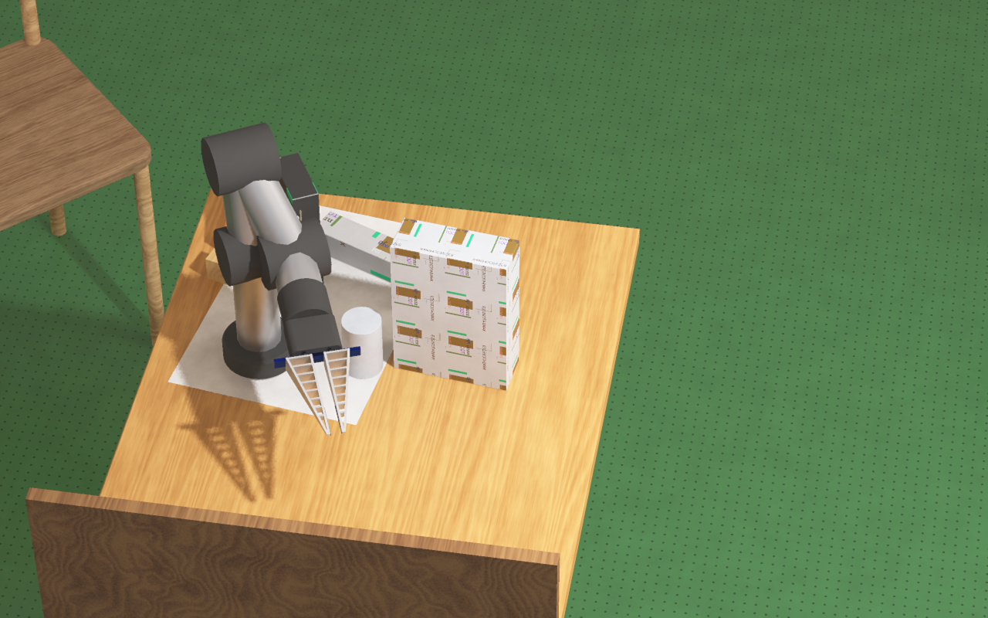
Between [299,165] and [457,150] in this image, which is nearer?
[299,165]

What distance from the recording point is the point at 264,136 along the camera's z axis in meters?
3.956

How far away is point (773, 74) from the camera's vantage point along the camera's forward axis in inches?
238.78

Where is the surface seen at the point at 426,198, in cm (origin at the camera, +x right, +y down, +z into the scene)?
(-13.1, -21.3, 578.8)

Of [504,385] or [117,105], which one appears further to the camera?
[117,105]

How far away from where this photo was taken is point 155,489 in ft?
13.158

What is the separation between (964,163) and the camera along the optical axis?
19.231 feet

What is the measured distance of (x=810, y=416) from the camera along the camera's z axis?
5.354m

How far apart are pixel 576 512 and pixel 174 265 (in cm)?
185.2

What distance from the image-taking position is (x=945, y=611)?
501.9 centimetres

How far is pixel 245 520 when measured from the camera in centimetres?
365.7

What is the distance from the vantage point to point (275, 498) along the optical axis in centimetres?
399.8

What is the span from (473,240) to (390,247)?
0.112 meters

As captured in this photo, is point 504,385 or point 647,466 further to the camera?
point 647,466

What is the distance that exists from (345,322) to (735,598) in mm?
1201

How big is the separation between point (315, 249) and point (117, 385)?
1490 mm

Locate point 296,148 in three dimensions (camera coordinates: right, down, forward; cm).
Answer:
(-38.8, -31.5, 589.9)
